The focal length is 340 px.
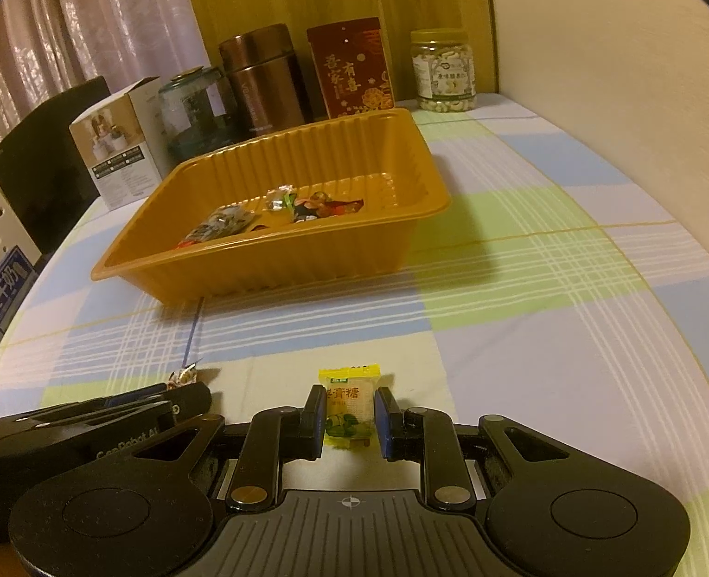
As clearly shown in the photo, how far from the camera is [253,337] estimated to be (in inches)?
8.92

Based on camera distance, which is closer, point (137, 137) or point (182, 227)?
point (182, 227)

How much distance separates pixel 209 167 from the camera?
35.8cm

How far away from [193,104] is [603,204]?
535mm

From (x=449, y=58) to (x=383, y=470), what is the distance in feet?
1.74

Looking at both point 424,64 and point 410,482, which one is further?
point 424,64

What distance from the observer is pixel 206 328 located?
243 millimetres

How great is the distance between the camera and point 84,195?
636 millimetres

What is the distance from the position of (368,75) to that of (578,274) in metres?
0.41

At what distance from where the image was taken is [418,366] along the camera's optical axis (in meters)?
0.19

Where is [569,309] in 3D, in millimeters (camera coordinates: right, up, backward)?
(139, -11, -193)

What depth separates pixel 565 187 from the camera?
0.29m

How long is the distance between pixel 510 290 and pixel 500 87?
0.55m

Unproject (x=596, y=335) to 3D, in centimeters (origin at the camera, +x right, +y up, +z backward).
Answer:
(14.9, -2.6, -17.4)

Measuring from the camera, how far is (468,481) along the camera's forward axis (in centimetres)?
5.8

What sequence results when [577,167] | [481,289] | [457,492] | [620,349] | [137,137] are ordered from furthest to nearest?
[137,137]
[577,167]
[481,289]
[620,349]
[457,492]

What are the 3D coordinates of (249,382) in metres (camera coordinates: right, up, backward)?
(-0.064, -0.057, -0.200)

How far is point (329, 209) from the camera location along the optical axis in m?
0.28

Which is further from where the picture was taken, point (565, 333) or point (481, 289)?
point (481, 289)

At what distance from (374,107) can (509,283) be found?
1.272 feet

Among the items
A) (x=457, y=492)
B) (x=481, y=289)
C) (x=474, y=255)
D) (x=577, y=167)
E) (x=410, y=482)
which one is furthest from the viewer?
(x=577, y=167)

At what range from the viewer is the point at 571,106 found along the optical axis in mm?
366

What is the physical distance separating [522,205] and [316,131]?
217mm
